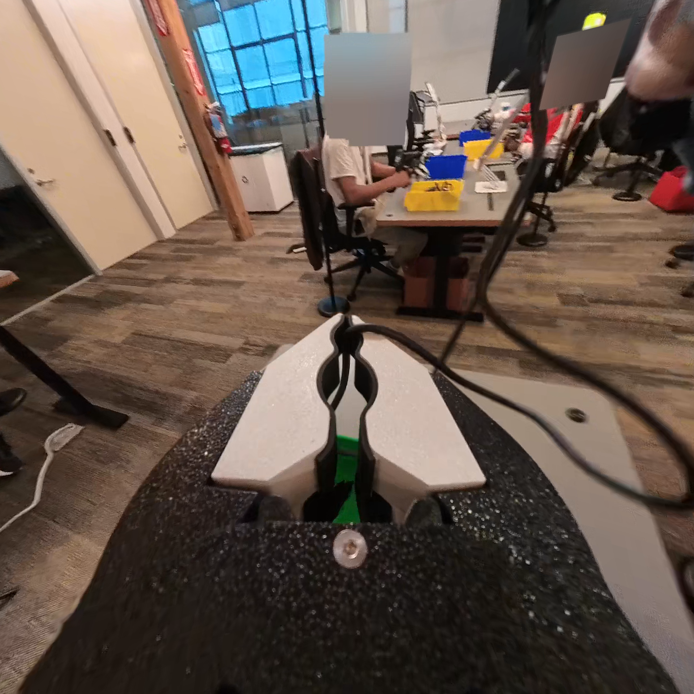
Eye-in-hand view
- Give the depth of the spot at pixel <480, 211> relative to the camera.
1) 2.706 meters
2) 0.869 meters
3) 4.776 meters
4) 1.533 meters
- 4
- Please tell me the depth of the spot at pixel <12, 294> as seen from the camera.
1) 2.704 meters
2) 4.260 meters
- 1
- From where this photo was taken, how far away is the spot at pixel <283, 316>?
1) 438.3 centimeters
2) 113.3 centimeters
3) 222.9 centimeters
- 3
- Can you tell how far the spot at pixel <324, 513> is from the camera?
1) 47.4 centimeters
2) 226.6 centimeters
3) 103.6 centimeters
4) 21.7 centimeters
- 1
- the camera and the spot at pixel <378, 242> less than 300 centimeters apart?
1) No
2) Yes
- 2
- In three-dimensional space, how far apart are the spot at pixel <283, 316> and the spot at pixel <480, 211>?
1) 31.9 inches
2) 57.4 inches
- 2
